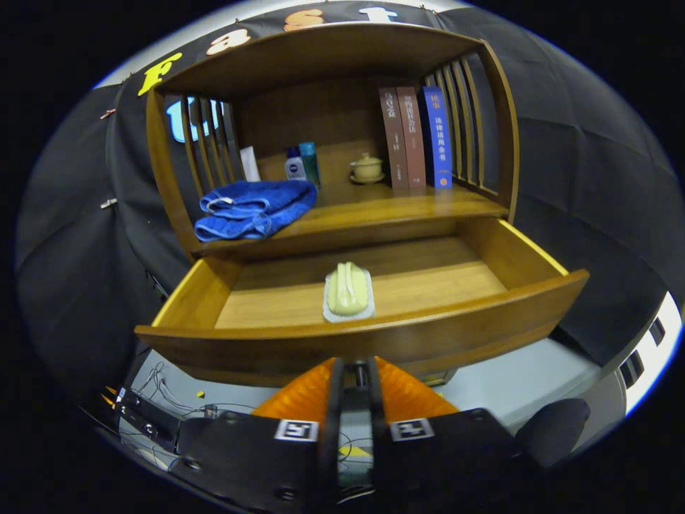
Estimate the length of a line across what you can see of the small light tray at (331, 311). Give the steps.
Actual span ≈ 6.7 cm
Edge pixels: (324, 294), (372, 288)
Span in the image = sqrt((372 - 324)^2 + (294 - 288)^2) = 48 px
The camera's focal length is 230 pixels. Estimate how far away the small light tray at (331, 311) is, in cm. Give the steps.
Distance = focal length * actual span / span in the image = 230 * 6.7 / 48 = 32.1 cm
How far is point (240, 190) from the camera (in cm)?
38.5
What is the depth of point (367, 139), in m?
0.53
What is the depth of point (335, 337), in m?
0.16
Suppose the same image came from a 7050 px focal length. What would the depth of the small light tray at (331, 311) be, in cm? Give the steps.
Distance = focal length * actual span / span in the image = 7050 * 6.7 / 48 = 984.1 cm
